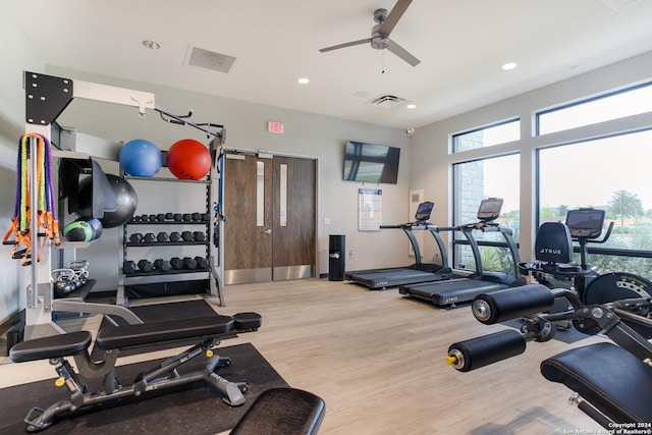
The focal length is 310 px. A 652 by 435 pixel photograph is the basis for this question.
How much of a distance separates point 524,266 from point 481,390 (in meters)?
2.34

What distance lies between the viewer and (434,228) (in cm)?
556

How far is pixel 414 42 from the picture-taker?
12.3 feet

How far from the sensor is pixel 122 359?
8.44 ft

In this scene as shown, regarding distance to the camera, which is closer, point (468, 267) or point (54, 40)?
point (54, 40)

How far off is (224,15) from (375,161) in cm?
430

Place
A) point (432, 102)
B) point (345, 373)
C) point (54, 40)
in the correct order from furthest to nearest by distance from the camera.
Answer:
point (432, 102), point (54, 40), point (345, 373)

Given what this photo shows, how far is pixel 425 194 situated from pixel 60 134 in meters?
6.33

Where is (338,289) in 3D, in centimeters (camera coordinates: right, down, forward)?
(21, 121, 527)

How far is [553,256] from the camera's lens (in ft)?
11.8

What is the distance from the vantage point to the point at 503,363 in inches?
99.7

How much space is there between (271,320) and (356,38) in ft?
11.2

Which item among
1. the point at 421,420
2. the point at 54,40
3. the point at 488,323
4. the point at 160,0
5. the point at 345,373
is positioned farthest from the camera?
the point at 54,40

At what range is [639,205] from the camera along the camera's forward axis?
13.4 feet

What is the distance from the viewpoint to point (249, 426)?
2.94ft

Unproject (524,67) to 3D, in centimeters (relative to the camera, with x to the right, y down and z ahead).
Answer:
(275, -208, 436)

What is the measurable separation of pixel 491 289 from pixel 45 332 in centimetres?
524

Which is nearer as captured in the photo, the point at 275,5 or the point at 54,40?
the point at 275,5

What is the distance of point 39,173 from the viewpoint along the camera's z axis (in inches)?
97.2

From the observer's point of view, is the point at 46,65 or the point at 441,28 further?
the point at 46,65

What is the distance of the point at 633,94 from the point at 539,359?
3.97 meters

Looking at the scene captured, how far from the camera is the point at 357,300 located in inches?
181

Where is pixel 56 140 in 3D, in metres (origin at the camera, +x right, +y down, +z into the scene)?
(-2.96, -0.85, 3.45)
